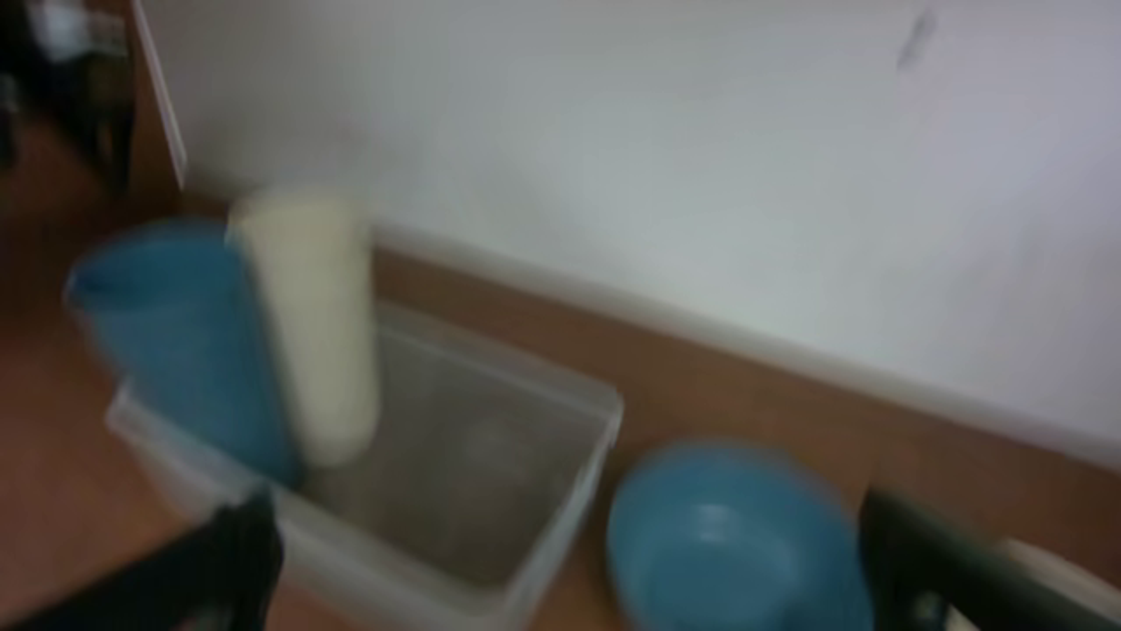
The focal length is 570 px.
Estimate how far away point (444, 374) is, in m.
0.474
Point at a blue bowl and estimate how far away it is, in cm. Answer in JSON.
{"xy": [733, 554], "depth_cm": 42.1}
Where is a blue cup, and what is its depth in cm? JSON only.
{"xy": [169, 358], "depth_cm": 31.9}
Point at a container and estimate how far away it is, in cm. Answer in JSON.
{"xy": [430, 533], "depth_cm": 42.2}
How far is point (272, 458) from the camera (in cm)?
41.3
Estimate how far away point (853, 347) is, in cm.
62.9
